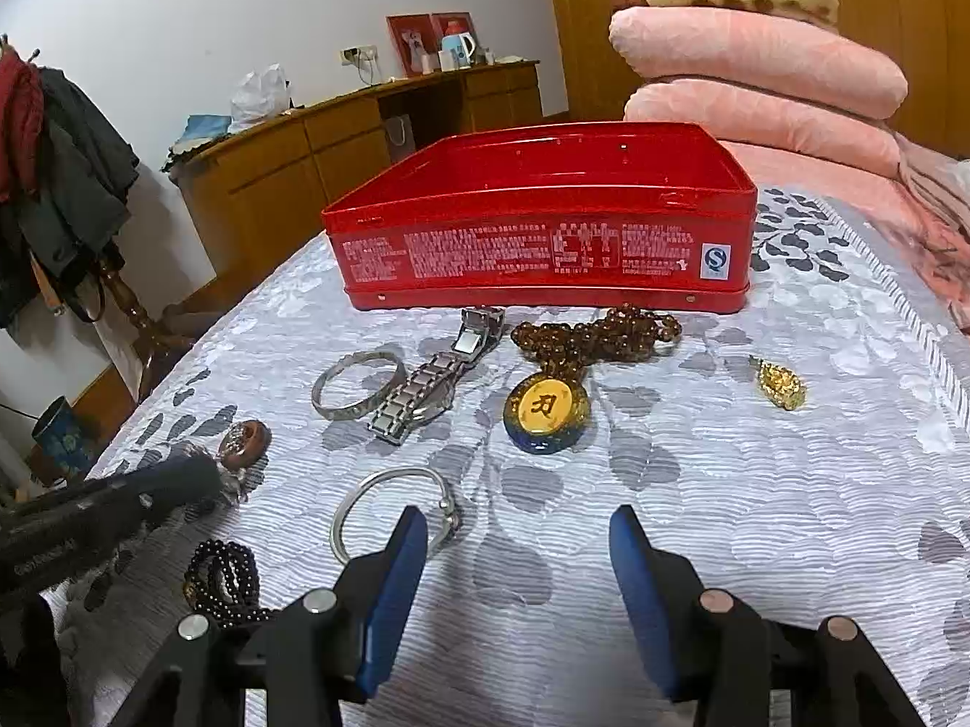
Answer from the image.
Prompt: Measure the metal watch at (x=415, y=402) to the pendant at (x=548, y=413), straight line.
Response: 5.7 cm

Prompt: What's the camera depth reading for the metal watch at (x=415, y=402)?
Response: 18.6 cm

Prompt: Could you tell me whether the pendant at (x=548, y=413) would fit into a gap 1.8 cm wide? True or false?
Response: false

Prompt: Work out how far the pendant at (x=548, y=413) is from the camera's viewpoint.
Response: 17.3 cm

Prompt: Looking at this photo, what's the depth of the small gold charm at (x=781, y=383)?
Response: 16.8 cm

